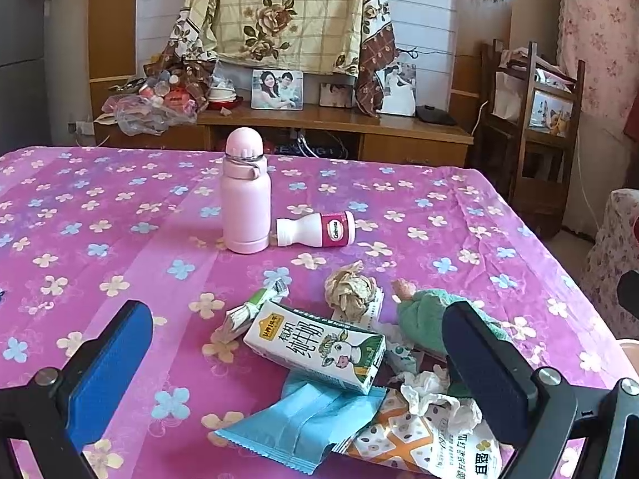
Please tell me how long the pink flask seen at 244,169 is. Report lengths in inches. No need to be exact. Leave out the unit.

7

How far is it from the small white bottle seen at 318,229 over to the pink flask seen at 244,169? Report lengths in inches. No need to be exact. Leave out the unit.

5

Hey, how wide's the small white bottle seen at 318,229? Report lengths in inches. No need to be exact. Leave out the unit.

2

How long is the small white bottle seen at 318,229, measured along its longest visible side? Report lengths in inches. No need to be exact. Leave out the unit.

4

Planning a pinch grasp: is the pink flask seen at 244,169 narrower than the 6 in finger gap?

yep

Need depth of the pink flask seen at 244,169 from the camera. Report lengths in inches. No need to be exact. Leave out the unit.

17

